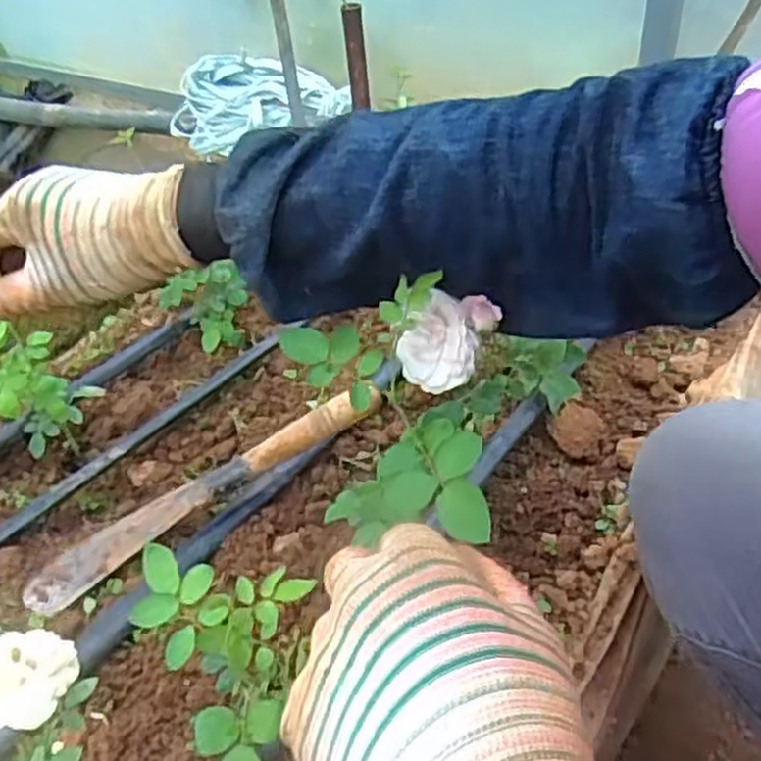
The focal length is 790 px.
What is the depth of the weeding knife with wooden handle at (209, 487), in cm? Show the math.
Endpoints: (30, 611), (377, 389)
True size: about 29.3 cm
Size in pixels = sqrt((377 - 30)^2 + (611 - 389)^2) = 412 px
Distance from the camera = focal length * true size / size in pixels = 790 * 29.3 / 412 = 56.2 cm
